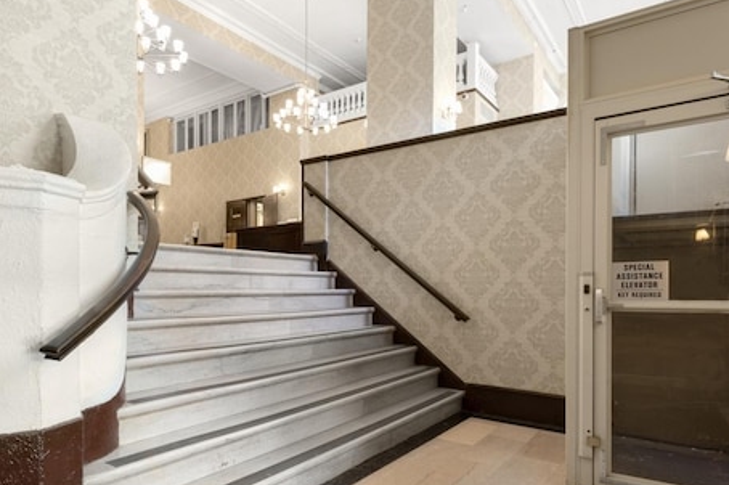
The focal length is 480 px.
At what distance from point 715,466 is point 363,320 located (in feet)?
9.09

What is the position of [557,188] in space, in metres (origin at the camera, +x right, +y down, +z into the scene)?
(1.43, -0.39, 3.64)

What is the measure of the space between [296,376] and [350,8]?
7.02 metres

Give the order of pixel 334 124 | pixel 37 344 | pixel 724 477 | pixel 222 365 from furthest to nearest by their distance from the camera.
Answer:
pixel 334 124 → pixel 222 365 → pixel 724 477 → pixel 37 344

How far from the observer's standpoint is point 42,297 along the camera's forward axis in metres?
1.71

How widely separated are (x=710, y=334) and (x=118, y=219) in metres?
2.92

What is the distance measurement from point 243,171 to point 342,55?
3.20m

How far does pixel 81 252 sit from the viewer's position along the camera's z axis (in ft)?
6.38

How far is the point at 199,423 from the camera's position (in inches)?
98.9

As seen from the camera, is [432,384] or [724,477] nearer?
[724,477]

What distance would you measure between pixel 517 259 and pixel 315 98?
736cm

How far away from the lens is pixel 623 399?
250 centimetres

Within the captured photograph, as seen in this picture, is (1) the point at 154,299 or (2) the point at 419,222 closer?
(1) the point at 154,299

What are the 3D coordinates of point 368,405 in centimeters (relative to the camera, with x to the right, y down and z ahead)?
(3, 115, 333)

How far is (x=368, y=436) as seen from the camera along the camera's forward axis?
9.61ft

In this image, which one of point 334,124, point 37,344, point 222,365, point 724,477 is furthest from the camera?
point 334,124

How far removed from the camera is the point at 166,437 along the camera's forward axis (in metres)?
2.31

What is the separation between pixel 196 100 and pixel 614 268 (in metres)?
11.1

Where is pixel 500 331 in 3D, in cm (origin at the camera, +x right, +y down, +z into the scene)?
(108, 72, 384)

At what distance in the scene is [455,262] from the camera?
410 cm

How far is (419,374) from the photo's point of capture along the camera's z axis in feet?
12.7

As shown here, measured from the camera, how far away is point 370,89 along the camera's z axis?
5518 mm

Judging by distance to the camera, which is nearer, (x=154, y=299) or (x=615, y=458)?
(x=615, y=458)
